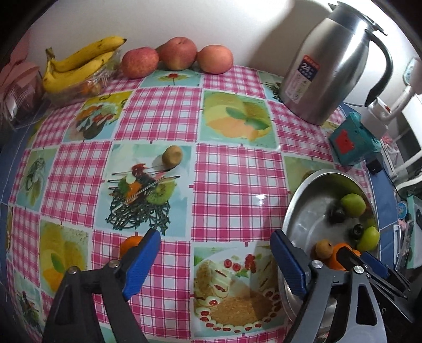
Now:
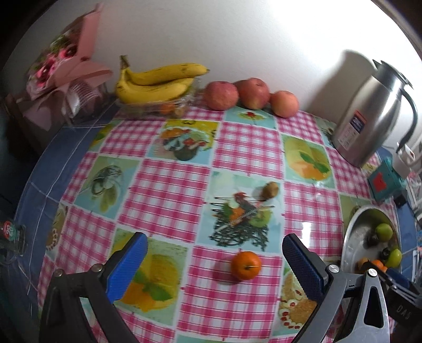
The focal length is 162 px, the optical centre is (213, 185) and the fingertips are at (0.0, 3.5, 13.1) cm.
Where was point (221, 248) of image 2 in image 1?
[118, 232]
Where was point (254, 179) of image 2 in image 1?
[157, 146]
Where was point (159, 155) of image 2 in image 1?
[72, 138]
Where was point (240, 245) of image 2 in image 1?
[136, 228]
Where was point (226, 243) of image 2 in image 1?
[122, 226]
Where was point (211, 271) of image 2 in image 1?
[110, 258]
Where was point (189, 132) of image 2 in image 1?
[101, 108]
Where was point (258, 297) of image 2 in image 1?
[164, 291]
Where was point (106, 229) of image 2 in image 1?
[35, 222]
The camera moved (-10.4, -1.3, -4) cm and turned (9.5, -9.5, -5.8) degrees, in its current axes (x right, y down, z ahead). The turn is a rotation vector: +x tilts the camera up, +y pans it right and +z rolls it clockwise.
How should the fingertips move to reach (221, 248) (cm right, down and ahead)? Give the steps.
Same point in image 1: (118, 232)
Lens distortion: too large to triangulate
Depth ≈ 20.9 cm
Right of the camera ≈ 1.1 cm
Down from the camera ≈ 8.6 cm
Offset = (right, down, depth) - fingertips = (1.1, 8.6, 20.9) - (0.0, 3.5, 13.1) = (1.1, 5.1, 7.8) cm
Between the fingers? no
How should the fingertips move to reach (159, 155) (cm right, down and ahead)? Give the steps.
Same point in image 1: (72, 138)
Lens distortion: too large to triangulate
Depth ≈ 28.3 cm
Right of the camera ≈ -10.0 cm
Down from the camera ≈ -5.6 cm
Offset = (right, down, depth) - fingertips = (-10.0, -5.6, 28.3) - (0.0, 3.5, 13.1) = (-10.0, -9.1, 15.2) cm
Between the fingers? no
